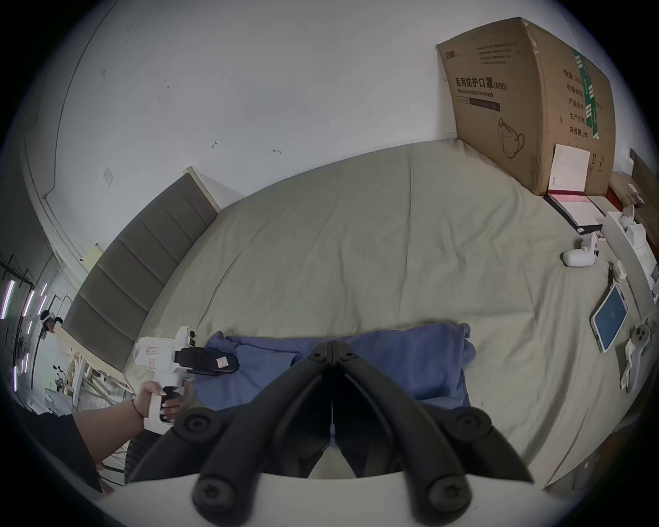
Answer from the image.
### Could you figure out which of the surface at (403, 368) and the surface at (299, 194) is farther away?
the surface at (299, 194)

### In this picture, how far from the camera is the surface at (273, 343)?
roughly 0.312 m

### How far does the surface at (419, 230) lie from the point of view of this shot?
roughly 0.378 m

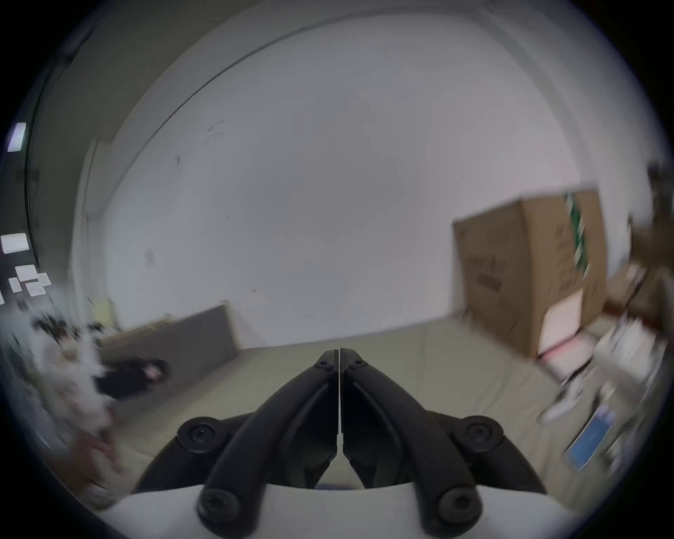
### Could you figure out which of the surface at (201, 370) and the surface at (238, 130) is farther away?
the surface at (238, 130)

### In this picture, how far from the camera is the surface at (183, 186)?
roughly 1.333 m

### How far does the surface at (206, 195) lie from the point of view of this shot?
roughly 1.275 m

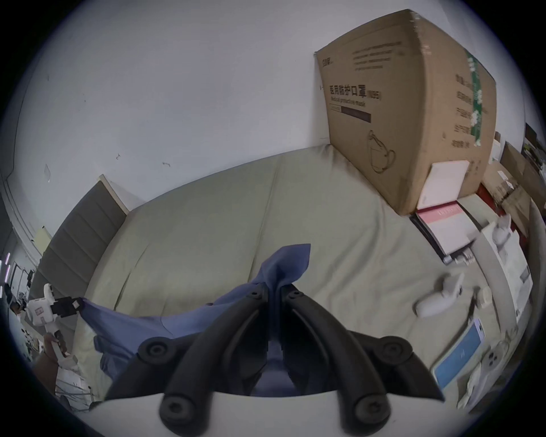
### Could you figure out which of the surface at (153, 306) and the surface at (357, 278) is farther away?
the surface at (153, 306)

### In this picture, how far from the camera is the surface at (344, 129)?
roughly 0.563 m

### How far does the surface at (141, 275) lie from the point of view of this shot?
roughly 0.412 m

